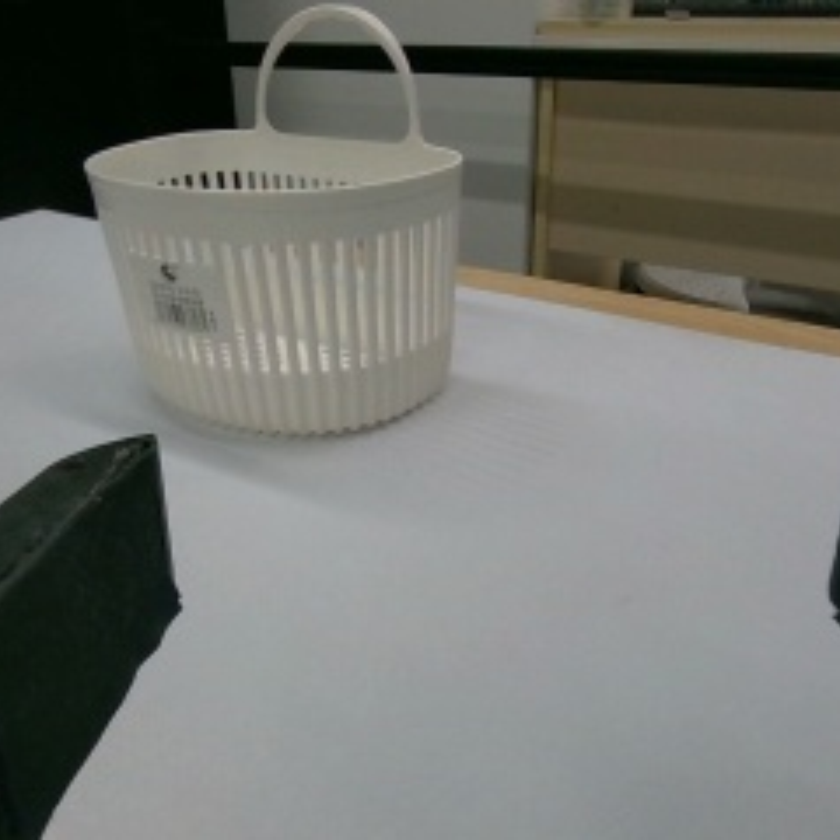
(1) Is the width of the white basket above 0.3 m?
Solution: no
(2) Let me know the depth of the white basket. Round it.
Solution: roughly 0.26 m
